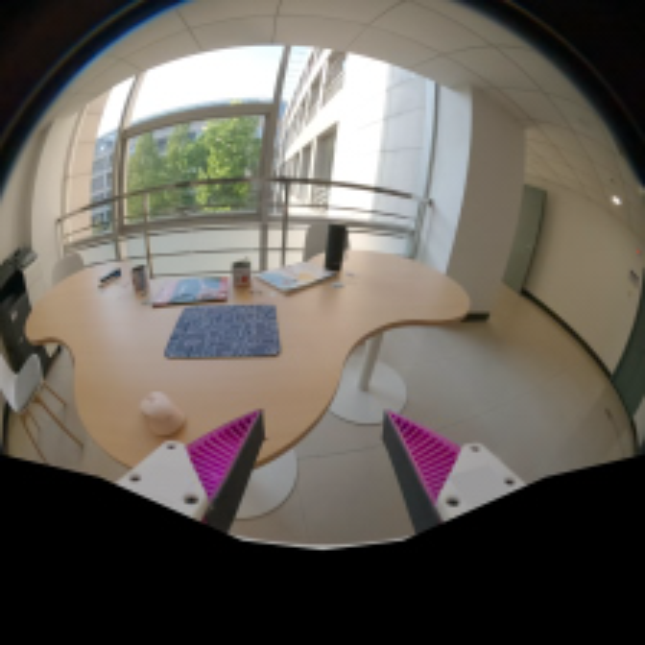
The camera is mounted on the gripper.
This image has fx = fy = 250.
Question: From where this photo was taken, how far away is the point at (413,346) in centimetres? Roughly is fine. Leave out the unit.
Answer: 197

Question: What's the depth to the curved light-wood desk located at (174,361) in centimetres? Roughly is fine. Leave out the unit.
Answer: 53

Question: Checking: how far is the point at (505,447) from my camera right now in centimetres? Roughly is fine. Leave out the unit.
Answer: 109

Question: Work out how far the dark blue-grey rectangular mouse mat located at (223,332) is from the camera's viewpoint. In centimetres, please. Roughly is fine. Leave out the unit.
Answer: 64

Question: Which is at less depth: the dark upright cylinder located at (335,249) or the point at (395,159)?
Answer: dark upright cylinder located at (335,249)

